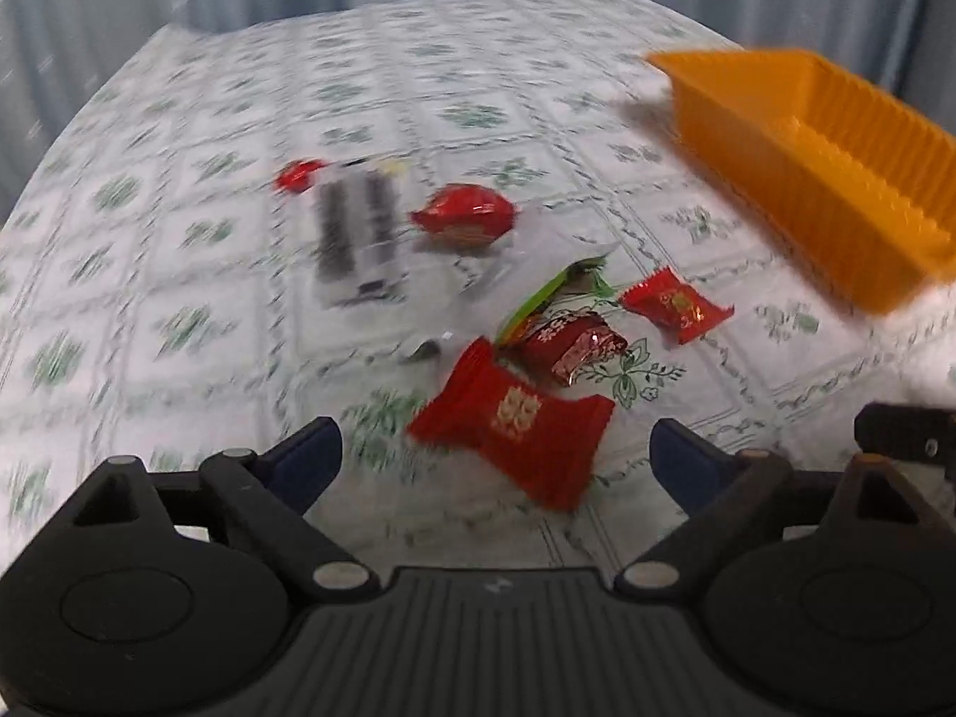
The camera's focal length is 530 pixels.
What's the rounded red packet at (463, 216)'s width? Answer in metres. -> 0.040 m wide.
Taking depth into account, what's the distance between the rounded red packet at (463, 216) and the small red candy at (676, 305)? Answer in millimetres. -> Somewhere around 112 mm.
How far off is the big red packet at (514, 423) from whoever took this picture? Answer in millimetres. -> Maybe 185 mm.
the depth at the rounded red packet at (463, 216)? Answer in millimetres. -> Roughly 262 mm from the viewpoint.
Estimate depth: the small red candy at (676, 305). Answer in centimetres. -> Roughly 23.9 cm from the viewpoint.
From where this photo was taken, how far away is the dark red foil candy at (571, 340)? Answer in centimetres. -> Looks like 22.8 cm.
